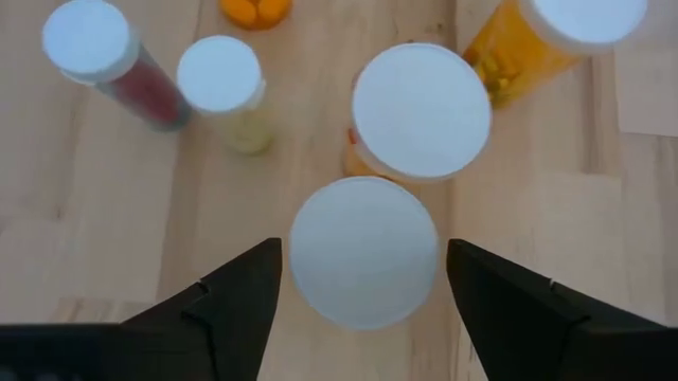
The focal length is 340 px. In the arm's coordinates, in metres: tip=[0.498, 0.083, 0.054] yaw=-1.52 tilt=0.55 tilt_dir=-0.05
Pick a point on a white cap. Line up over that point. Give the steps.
White cap: at (363, 237)
Spot straight below the gripper: (369, 251)
Offset right in the image: about -0.003 m
Offset up in the image: about 0.003 m
Image right, in the arm's axes = (cos(yaw), sin(yaw)) = (cos(-1.52), sin(-1.52)) = (0.051, -0.999)
Image up, in the arm's axes = (-sin(yaw), cos(yaw)) = (0.999, 0.051)
Move = offset right * image right + offset up * image up = -0.003 * (0.051, -0.999) + 0.003 * (0.999, 0.051) = (0.003, 0.003) m
Goal = tip + move = (0.498, 0.083) + (0.003, 0.003) = (0.501, 0.086) m
Distance to move = sqrt(0.003^2 + 0.003^2) = 0.004 m
Already lined up (within 0.02 m)? 0.004 < 0.02, so yes
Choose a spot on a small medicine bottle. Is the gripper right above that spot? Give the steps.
Small medicine bottle: at (219, 78)
Spot straight below the gripper: (369, 251)
Offset right in the image: about -0.048 m
Offset up in the image: about 0.054 m
Image right, in the arm's axes = (cos(yaw), sin(yaw)) = (cos(-1.52), sin(-1.52)) = (0.051, -0.999)
Image up, in the arm's axes = (-sin(yaw), cos(yaw)) = (0.999, 0.051)
Move = offset right * image right + offset up * image up = -0.048 * (0.051, -0.999) + 0.054 * (0.999, 0.051) = (0.051, 0.051) m
Goal = tip + move = (0.498, 0.083) + (0.051, 0.051) = (0.549, 0.134) m
Distance to move = sqrt(0.051^2 + 0.051^2) = 0.072 m
Lined up (within 0.02 m)? 0.072 >= 0.02, so no
